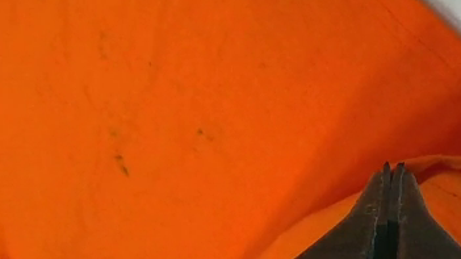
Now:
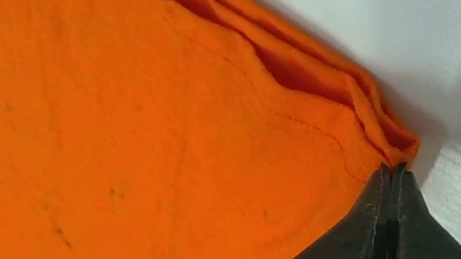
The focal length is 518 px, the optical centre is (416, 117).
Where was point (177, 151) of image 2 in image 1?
[292, 110]
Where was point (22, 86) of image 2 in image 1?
[131, 20]
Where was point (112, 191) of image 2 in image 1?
[200, 132]
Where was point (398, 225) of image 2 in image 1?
on the gripper
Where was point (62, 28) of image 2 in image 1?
out of view
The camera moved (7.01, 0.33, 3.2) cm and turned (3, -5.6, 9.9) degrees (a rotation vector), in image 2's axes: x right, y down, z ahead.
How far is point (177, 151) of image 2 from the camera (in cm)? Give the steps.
Match in image 1: (292, 110)
Lens distortion: small
Corrected for the turn = (292, 110) rotated by (-3, 5.6, -9.9) degrees = (347, 154)
Disparity in x = 347 − 177 = 170 px
Pixels from centre = 347 − 416 = -69 px
Depth = (focal length × move right − pixels from centre × move ahead) / disparity = (518 × 7.01 − (-69) × 3.2) / 170 = (3631.18 − (-220.8)) / 170 = 3851.98 / 170 = 22.7 cm
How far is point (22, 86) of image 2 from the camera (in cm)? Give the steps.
Match in image 1: (131, 20)
Lens distortion: too large to triangulate
Depth by eye ≈ 26.4 cm
